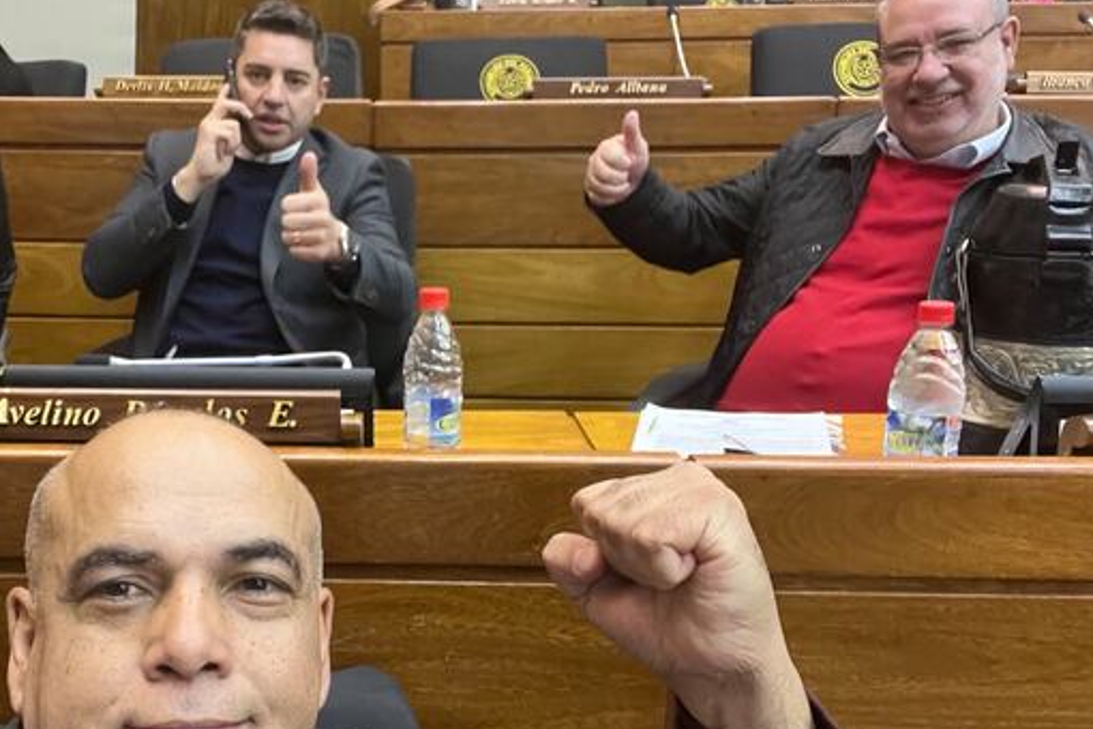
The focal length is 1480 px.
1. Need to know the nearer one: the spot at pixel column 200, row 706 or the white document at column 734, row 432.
The spot at pixel column 200, row 706.
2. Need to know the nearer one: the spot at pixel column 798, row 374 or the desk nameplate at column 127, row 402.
The desk nameplate at column 127, row 402.
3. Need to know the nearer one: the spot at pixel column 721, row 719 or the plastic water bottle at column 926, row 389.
The spot at pixel column 721, row 719.
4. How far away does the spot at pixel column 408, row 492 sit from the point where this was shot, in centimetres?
136.4 cm.
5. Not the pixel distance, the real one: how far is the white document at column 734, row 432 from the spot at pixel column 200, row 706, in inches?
28.9 in.
